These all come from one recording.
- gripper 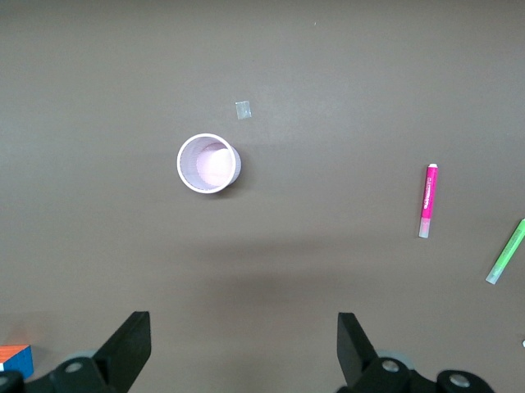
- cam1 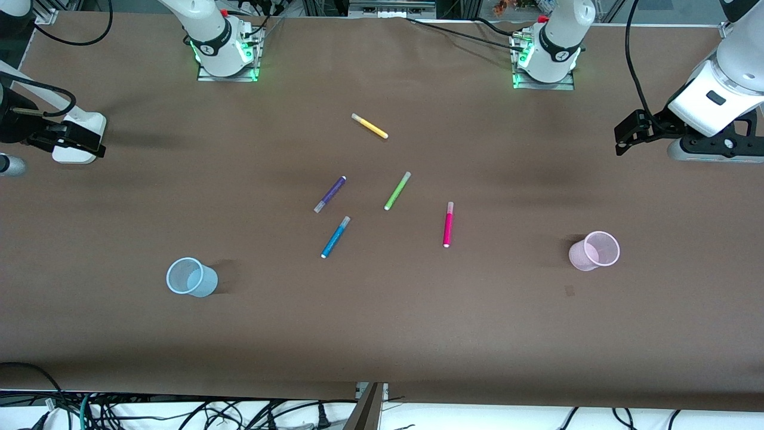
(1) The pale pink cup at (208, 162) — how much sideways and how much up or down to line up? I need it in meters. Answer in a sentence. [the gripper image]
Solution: Shift it 0.090 metres left and 0.093 metres up.
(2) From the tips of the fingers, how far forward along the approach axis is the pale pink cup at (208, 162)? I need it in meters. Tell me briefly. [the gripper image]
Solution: 0.408 metres from the fingertips.
